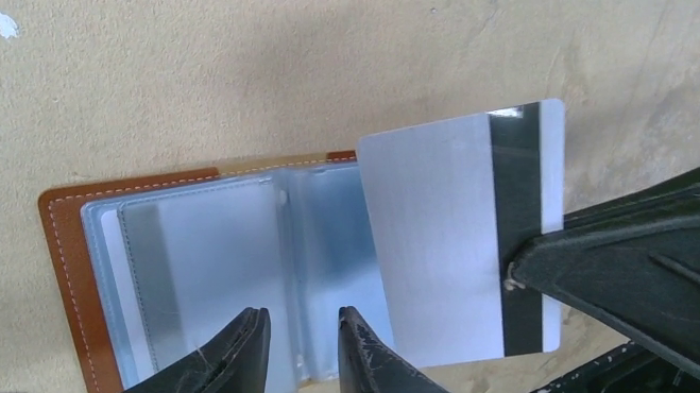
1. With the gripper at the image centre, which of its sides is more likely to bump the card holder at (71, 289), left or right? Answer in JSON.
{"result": "left"}
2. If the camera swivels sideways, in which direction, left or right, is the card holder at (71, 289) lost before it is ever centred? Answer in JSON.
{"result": "right"}
